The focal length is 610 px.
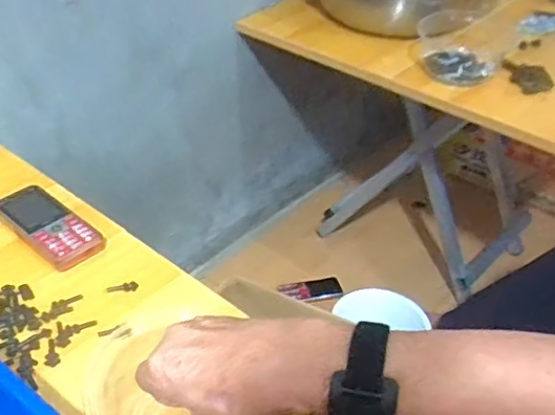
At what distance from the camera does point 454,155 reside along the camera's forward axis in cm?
162.1

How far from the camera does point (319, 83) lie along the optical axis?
1518mm

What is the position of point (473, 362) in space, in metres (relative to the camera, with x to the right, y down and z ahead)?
(0.101, 0.081, 0.321)

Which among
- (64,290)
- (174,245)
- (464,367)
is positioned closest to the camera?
(464,367)

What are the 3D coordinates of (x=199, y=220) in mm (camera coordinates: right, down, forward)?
(-161, 29, 1241)

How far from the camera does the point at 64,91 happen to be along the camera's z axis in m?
0.864

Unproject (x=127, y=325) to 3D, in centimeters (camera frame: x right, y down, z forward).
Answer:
(-13.5, 10.6, 52.6)

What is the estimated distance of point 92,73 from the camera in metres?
0.889

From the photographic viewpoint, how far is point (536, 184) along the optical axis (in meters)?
1.632

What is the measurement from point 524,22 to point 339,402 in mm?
946

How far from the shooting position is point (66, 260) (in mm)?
577

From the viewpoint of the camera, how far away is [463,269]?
1.259m

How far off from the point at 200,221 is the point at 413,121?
17.62 inches

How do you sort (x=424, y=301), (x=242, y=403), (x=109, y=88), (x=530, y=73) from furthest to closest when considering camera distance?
(x=424, y=301) > (x=530, y=73) > (x=109, y=88) > (x=242, y=403)

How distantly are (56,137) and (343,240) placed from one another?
704 mm

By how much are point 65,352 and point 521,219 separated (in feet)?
3.890

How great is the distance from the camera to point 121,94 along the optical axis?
0.944 metres

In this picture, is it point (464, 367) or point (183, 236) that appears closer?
point (464, 367)

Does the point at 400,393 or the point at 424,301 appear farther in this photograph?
the point at 424,301

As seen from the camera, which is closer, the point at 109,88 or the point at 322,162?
the point at 109,88

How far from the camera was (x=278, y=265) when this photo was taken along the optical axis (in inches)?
53.96

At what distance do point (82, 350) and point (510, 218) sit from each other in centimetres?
117.9

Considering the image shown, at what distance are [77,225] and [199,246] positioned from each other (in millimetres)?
663
